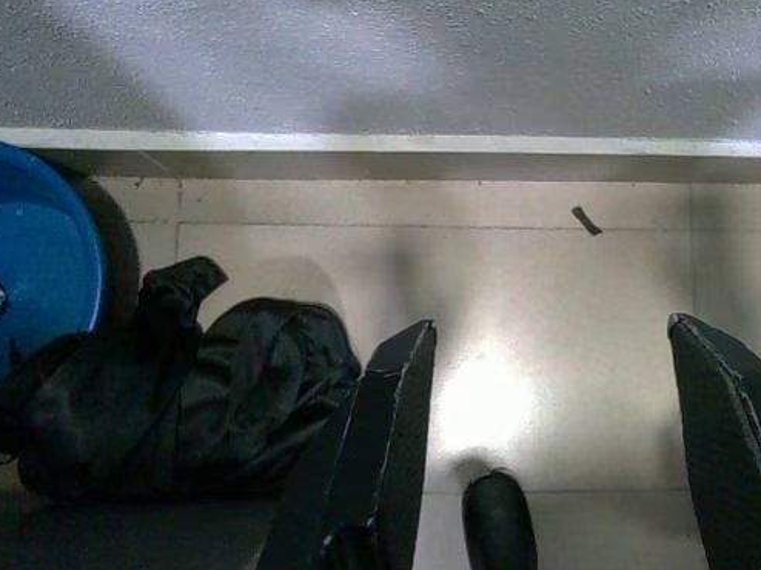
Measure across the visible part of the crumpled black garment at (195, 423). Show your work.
True span ≈ 19.7 cm
Opposite edges: (124, 324), (246, 493)
Apparent span = √((246 − 124)² + (493 − 324)²) = 208 px
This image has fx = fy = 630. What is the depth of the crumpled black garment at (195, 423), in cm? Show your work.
Distance from the camera = focal length × true span / apparent span = 630 × 19.7 / 208 = 59.7 cm
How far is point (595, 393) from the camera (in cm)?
68.8
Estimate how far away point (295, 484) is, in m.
0.077
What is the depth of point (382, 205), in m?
0.703
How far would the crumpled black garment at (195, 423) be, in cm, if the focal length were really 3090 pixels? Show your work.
Distance from the camera = focal length × true span / apparent span = 3090 × 19.7 / 208 = 292.7 cm
